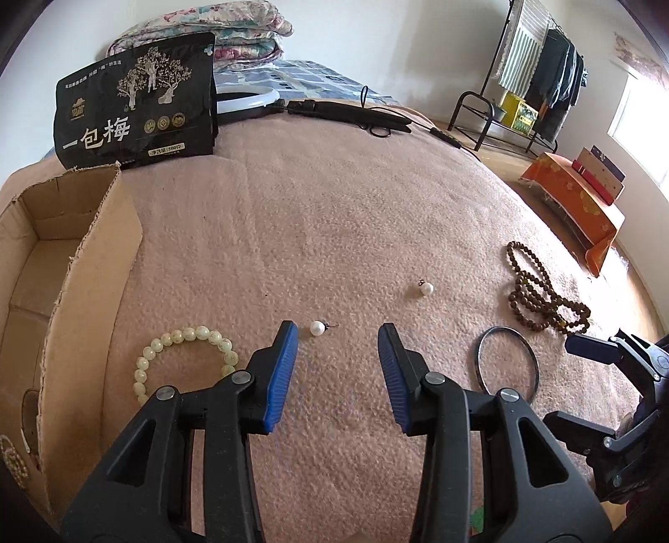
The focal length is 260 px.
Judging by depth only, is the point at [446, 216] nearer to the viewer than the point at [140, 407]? Nope.
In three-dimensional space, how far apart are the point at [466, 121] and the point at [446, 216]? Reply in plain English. The Euclidean distance from the point at [466, 121] to the point at [446, 216] measures 2.160 metres.
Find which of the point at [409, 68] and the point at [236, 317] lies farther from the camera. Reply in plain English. Of the pair the point at [409, 68] and the point at [236, 317], the one farther out is the point at [409, 68].
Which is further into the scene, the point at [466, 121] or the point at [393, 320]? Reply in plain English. Looking at the point at [466, 121] and the point at [393, 320], the one further back is the point at [466, 121].
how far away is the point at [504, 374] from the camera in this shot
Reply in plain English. Relative to the camera, the point at [504, 374] sits at a depth of 0.142 metres.
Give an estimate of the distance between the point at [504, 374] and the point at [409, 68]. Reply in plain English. Between the point at [504, 374] and the point at [409, 68], the distance is 1.952 metres.
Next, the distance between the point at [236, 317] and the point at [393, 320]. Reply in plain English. Measured point to point, the point at [236, 317] and the point at [393, 320] are 0.096 metres apart.
